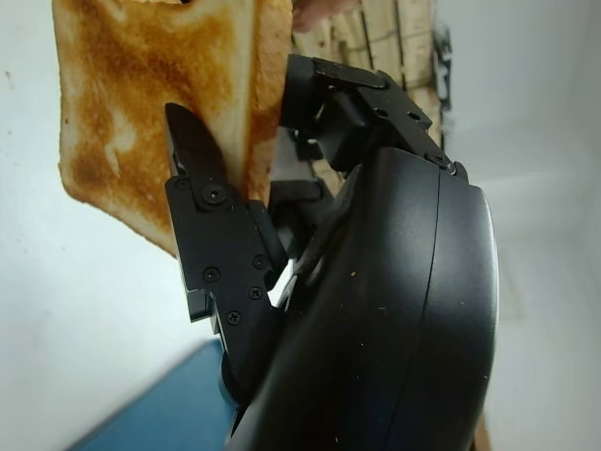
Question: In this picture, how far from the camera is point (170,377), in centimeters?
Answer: approx. 31.4cm

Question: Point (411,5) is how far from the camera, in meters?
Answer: approx. 2.829m

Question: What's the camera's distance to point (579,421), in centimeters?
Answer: approx. 275.2cm

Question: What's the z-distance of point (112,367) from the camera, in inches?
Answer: approx. 10.0in

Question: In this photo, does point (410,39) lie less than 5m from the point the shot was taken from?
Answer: yes

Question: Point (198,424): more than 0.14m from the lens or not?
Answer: yes

